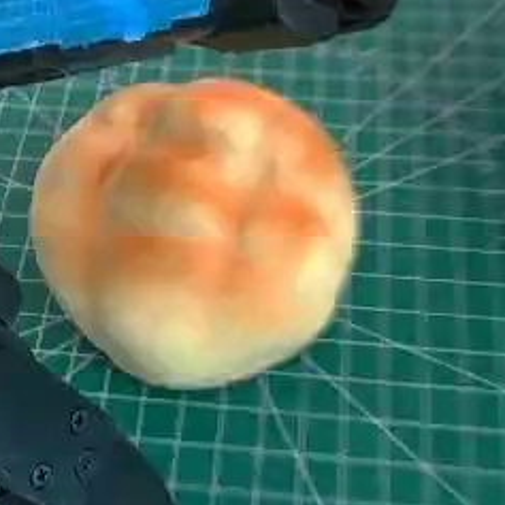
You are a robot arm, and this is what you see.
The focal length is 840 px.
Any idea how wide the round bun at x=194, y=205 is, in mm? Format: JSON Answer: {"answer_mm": 75}
